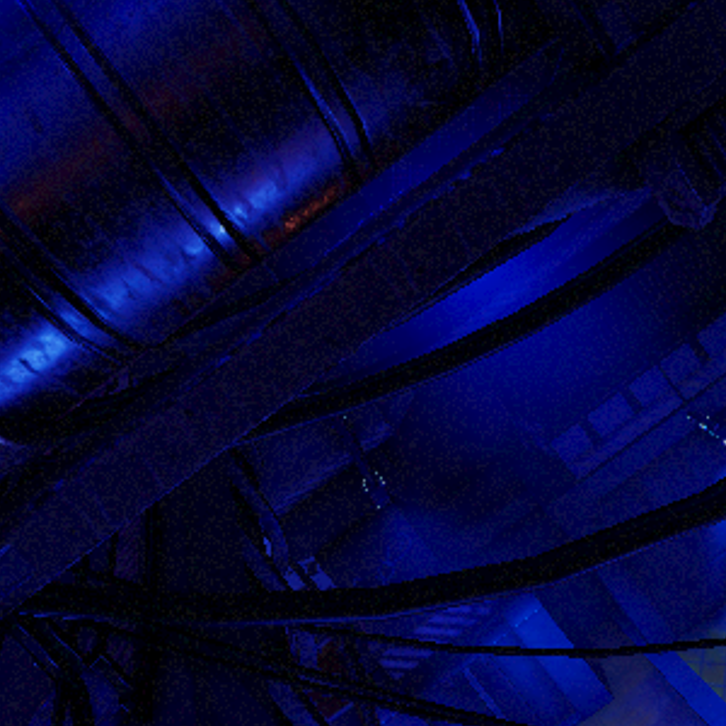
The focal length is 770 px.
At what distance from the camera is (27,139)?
189cm

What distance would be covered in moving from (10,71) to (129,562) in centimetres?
391

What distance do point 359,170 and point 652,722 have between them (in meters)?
17.5

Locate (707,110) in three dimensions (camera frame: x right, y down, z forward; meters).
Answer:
(0.86, -0.66, 2.10)

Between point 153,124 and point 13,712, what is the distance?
156 inches

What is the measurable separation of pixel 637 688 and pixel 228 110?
60.6ft

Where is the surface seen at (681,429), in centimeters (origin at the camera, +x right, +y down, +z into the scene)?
(590, 108, 1674)

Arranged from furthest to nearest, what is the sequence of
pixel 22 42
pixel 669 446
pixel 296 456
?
pixel 669 446 → pixel 296 456 → pixel 22 42

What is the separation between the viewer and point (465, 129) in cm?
1420

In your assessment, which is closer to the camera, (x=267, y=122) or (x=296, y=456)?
(x=267, y=122)

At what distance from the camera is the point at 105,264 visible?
6.93 ft

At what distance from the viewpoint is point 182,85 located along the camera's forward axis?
1958 mm

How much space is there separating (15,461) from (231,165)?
1225mm

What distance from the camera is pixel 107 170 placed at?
198 cm

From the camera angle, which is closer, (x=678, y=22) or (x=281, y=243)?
(x=678, y=22)

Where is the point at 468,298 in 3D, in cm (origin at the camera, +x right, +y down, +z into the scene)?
(185, -130, 1508)

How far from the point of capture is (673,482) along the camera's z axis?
56.6 feet

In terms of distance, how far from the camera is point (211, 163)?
2082 mm

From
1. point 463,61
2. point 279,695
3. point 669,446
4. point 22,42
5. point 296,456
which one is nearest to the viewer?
point 22,42

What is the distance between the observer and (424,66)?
223cm

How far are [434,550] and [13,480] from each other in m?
15.9

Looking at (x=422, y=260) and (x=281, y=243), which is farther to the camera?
(x=281, y=243)

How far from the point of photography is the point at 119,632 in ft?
11.0
